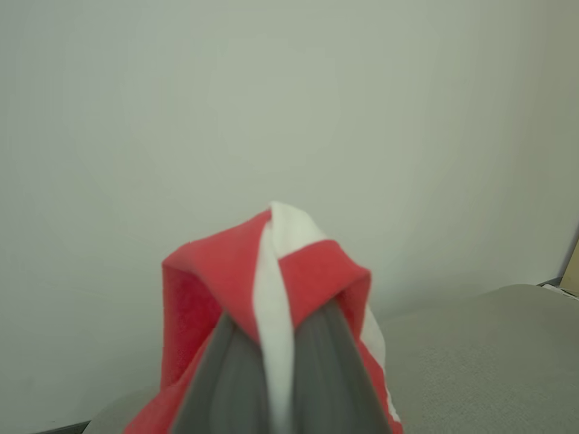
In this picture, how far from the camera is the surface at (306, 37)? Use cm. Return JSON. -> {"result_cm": 53.1}
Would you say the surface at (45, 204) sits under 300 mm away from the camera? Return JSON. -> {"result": false}
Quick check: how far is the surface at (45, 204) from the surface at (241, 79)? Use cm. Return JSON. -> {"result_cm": 39.9}
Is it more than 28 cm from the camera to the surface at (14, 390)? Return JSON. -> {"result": true}
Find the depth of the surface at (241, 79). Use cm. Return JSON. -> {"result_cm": 52.5}
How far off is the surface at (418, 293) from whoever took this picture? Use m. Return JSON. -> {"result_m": 0.797}
